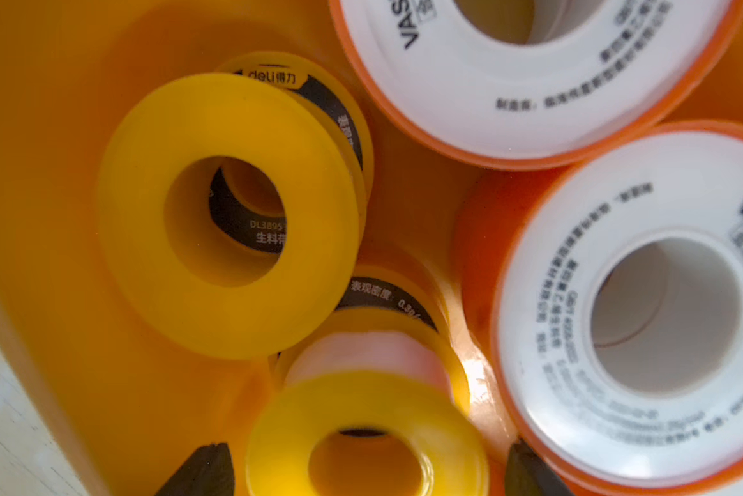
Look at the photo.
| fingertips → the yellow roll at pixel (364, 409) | 1.9 centimetres |
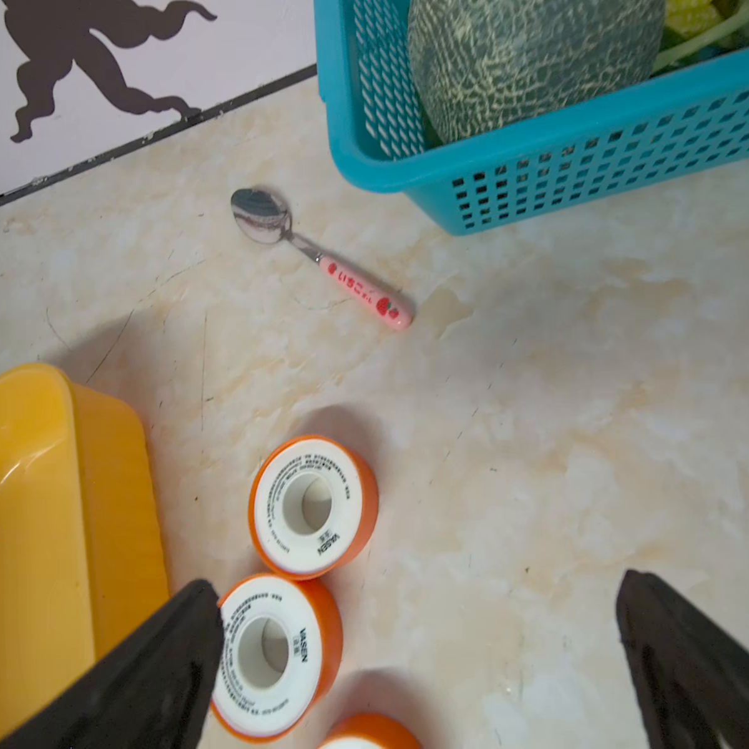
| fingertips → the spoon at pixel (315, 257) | 25.9 centimetres |
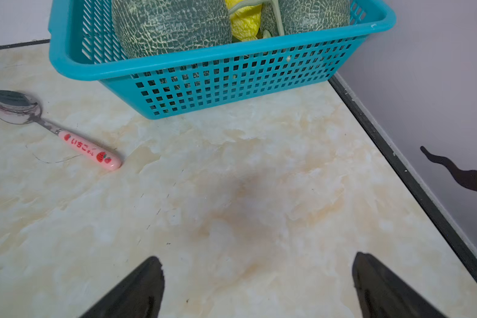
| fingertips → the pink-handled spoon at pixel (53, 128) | 30.1 centimetres |
